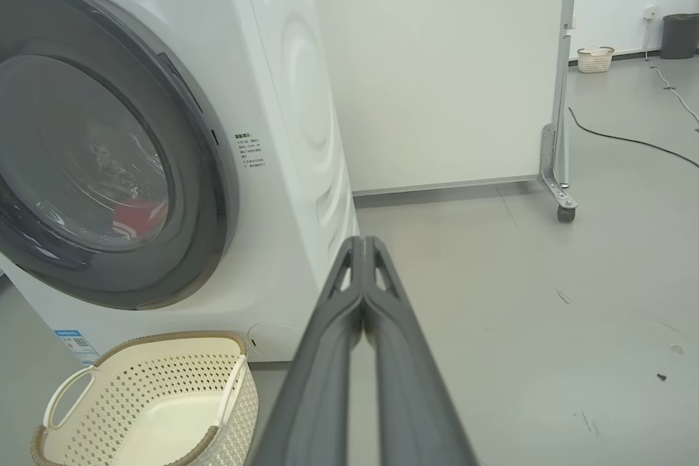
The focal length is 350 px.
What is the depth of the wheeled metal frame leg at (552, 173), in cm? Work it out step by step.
True size ≈ 26.1 cm
Endpoints: (541, 132), (566, 221)
Size in pixels = √((566 - 541)² + (221 - 132)²) = 92 px
Depth = focal length × true size / size in pixels = 350 × 26.1 / 92 = 99.3 cm
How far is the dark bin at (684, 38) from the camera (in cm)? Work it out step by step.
True size ≈ 25.4 cm
Endpoints: (684, 14), (684, 58)
Size in pixels = 58 - 14 = 44 px
Depth = focal length × true size / size in pixels = 350 × 25.4 / 44 = 202.0 cm
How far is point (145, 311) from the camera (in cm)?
62.0
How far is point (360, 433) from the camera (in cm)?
54.0
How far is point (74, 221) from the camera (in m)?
0.56
